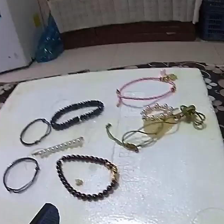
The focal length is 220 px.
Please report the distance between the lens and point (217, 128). About 0.230 m
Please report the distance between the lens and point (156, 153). About 0.218 m
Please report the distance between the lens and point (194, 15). About 1.451 m
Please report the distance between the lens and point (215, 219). About 0.152 m
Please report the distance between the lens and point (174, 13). About 1.486 m
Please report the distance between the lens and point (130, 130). About 0.250 m
